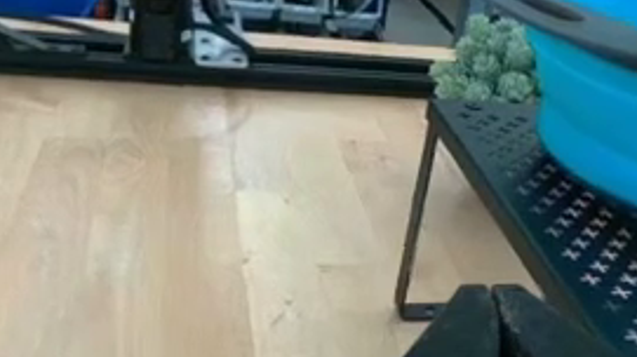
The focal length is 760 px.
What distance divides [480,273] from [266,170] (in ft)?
0.64

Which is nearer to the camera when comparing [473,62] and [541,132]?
[541,132]

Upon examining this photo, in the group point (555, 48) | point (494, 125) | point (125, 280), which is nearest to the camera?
point (555, 48)

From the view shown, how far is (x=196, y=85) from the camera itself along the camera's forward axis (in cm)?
74.9

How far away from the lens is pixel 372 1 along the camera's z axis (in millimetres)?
2426

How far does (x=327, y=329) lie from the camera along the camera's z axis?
17.18 inches

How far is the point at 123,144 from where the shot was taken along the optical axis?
62.0 centimetres

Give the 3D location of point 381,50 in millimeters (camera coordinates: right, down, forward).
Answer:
(77, -149, 878)

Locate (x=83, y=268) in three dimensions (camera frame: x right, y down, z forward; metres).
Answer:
(-0.136, 0.053, 0.467)

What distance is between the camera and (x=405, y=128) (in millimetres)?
713

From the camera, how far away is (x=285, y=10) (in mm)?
2380

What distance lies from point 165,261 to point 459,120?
0.21 metres

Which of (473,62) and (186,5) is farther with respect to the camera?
(186,5)

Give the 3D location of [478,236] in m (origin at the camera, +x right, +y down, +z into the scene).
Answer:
(0.119, 0.042, 0.547)

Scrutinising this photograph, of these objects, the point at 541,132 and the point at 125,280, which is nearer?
the point at 541,132

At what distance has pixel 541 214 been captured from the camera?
293 mm

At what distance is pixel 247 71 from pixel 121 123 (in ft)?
0.49

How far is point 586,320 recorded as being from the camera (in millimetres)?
234

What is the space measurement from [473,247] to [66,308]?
0.27 metres

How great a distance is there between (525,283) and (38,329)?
0.971ft

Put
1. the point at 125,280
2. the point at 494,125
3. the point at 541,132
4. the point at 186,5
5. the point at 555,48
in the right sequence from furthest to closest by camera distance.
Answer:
the point at 186,5 → the point at 125,280 → the point at 494,125 → the point at 541,132 → the point at 555,48

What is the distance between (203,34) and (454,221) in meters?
0.35

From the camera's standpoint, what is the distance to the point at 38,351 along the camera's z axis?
1.311ft
